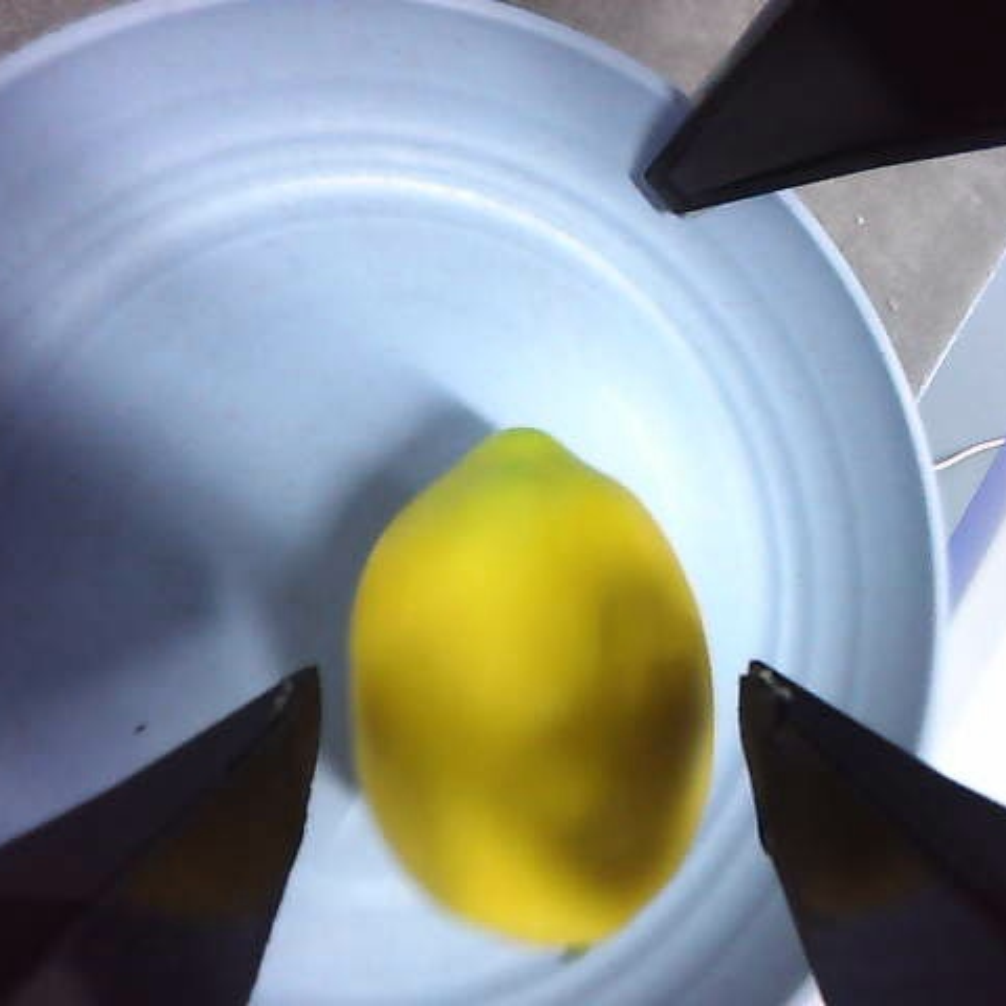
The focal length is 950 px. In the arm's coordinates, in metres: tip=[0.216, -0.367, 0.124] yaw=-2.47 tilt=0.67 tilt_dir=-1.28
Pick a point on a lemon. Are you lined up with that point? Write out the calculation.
Lemon: pixel (529, 680)
Going straight down, the gripper lands at: (531, 696)
Error right in the picture ≈ 0.000 m
Error up in the picture ≈ 0.003 m
Picture right, in the arm's axes = (cos(yaw), sin(yaw)) = (cos(-2.47), sin(-2.47)) = (-0.783, -0.622)
Picture up, in the arm's axes = (-sin(yaw), cos(yaw)) = (0.622, -0.783)
Move = error right × picture right + error up × picture up = 0.000 × (-0.783, -0.622) + 0.003 × (0.622, -0.783) = (0.002, -0.002) m
New position = tip + move = (0.216, -0.367) + (0.002, -0.002) = (0.218, -0.369) m
Distance to move = √(0.002² + (-0.002)²) = 0.003 m
Lined up (within 0.02 m)? 0.003 < 0.02, so yes
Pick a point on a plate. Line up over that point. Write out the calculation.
Plate: pixel (101, 420)
Going straight down, the gripper lands at: (531, 696)
Error right in the picture ≈ -0.069 m
Error up in the picture ≈ 0.058 m
Picture right, in the arm's axes = (cos(yaw), sin(yaw)) = (cos(-2.47), sin(-2.47)) = (-0.783, -0.622)
Picture up, in the arm's axes = (-sin(yaw), cos(yaw)) = (0.622, -0.783)
Move = error right × picture right + error up × picture up = -0.069 × (-0.783, -0.622) + 0.058 × (0.622, -0.783) = (0.090, -0.002) m
New position = tip + move = (0.216, -0.367) + (0.090, -0.002) = (0.306, -0.369) m
Distance to move = √(0.090² + (-0.002)²) = 0.090 m
Lined up to begin with (within 0.02 m)? 0.090 ≥ 0.02, so no
